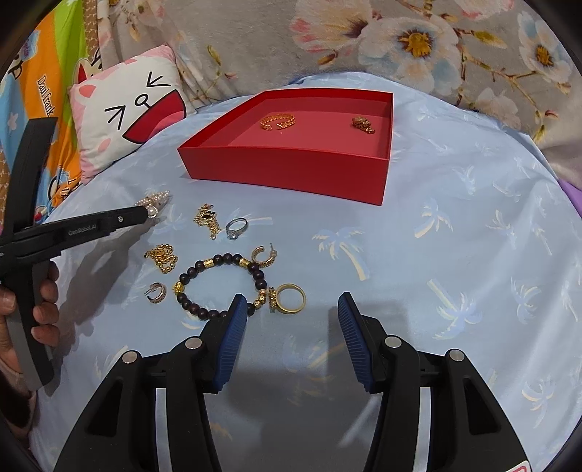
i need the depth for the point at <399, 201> around 19.6 cm
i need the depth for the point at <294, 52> around 36.6 cm
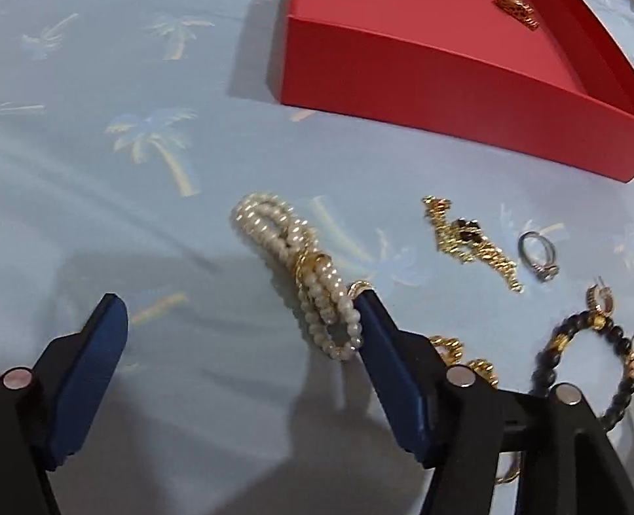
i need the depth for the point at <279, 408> around 11.5 cm
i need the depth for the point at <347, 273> around 14.2 cm
